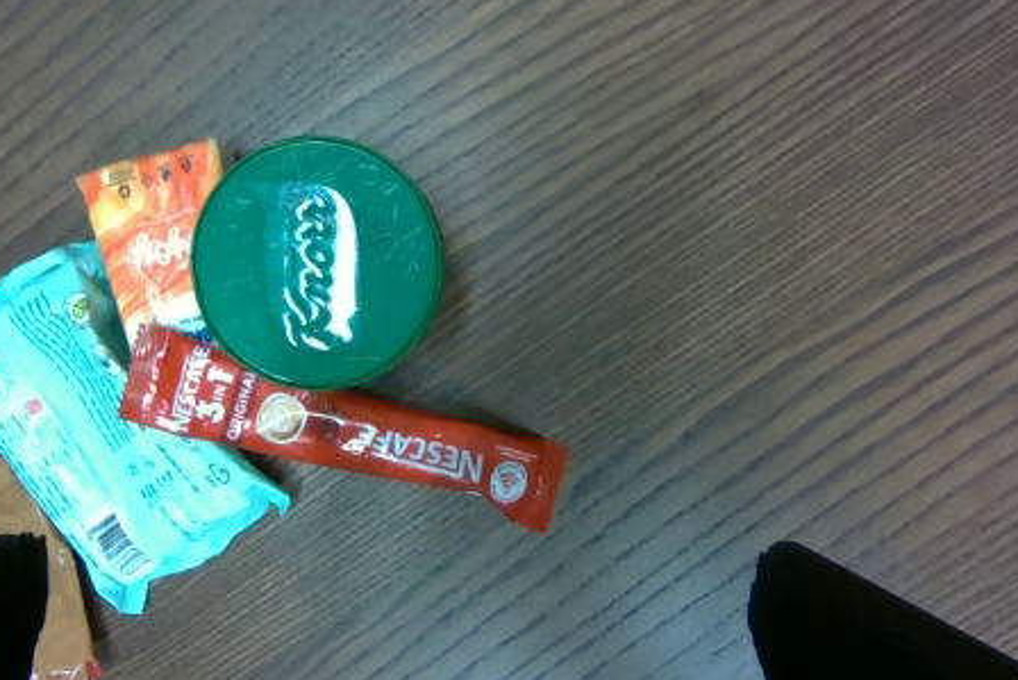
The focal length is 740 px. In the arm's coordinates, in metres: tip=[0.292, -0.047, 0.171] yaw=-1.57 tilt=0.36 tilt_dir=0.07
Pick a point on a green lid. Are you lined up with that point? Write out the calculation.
Green lid: pixel (314, 244)
Going straight down, the gripper lands at: (417, 366)
Offset right in the picture ≈ -0.026 m
Offset up in the picture ≈ 0.044 m
Picture right, in the arm's axes = (cos(yaw), sin(yaw)) = (cos(-1.57), sin(-1.57)) = (0.001, -1.000)
Picture up, in the arm's axes = (-sin(yaw), cos(yaw)) = (1.000, 0.001)
Move = offset right * picture right + offset up * picture up = -0.026 * (0.001, -1.000) + 0.044 * (1.000, 0.001) = (0.044, 0.026) m
Goal = tip + move = (0.292, -0.047) + (0.044, 0.026) = (0.336, -0.021) m
Length of the move = sqrt(0.044^2 + 0.026^2) = 0.051 m
Lined up (within 0.02 m)? 0.051 >= 0.02, so no
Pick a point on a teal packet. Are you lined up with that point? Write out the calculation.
Teal packet: pixel (148, 494)
Going straight down, the gripper lands at: (417, 366)
Offset right in the picture ≈ -0.095 m
Offset up in the picture ≈ -0.044 m
Picture right, in the arm's axes = (cos(yaw), sin(yaw)) = (cos(-1.57), sin(-1.57)) = (0.001, -1.000)
Picture up, in the arm's axes = (-sin(yaw), cos(yaw)) = (1.000, 0.001)
Move = offset right * picture right + offset up * picture up = -0.095 * (0.001, -1.000) + (-0.044) * (1.000, 0.001) = (-0.044, 0.095) m
Goal = tip + move = (0.292, -0.047) + (-0.044, 0.095) = (0.248, 0.048) m
Length of the move = sqrt((-0.044)^2 + 0.095^2) = 0.105 m
Lined up (within 0.02 m)? 0.105 >= 0.02, so no
